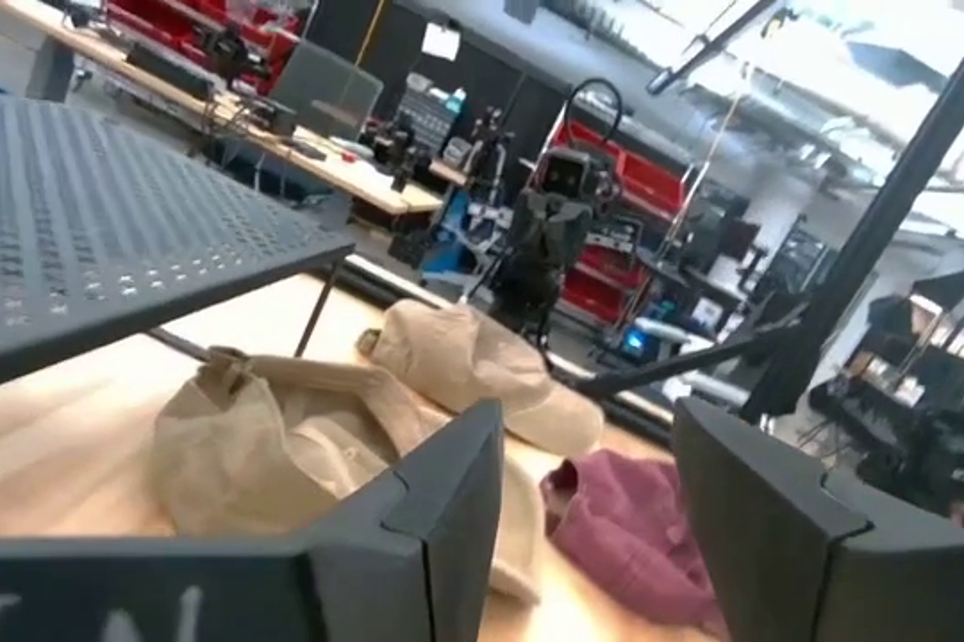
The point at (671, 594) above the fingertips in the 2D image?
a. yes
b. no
b
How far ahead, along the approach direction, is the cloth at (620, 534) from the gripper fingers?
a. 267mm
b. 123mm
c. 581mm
a
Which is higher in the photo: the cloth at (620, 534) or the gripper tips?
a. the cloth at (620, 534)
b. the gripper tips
b
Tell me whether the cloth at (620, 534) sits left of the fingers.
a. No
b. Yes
a
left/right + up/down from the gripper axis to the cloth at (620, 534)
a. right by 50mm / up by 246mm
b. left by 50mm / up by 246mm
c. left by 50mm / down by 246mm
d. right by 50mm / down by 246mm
d
